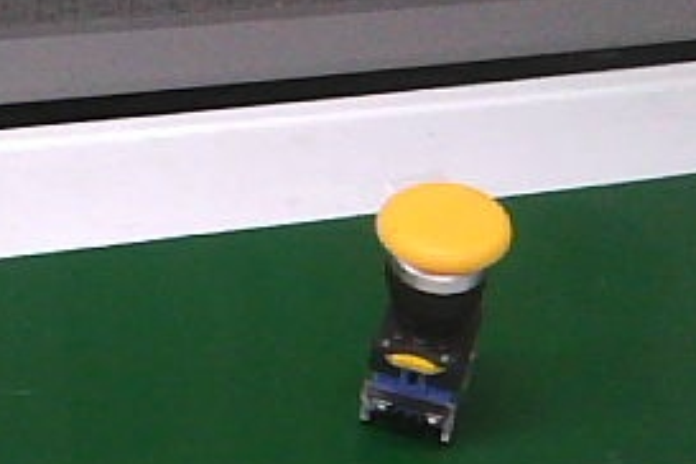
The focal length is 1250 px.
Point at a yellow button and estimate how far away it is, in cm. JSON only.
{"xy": [442, 228], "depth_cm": 35.7}
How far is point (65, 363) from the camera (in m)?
0.42
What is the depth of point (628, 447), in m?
0.40
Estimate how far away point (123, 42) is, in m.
0.63
